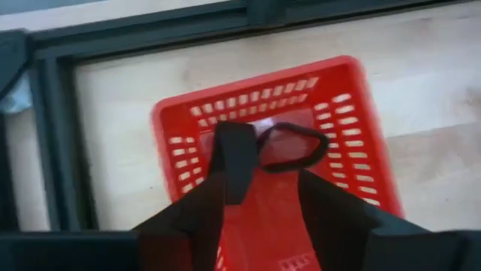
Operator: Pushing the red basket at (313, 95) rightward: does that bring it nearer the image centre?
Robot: no
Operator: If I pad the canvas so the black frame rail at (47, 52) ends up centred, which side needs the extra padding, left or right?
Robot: left
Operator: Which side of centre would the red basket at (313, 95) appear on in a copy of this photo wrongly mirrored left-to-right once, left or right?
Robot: left
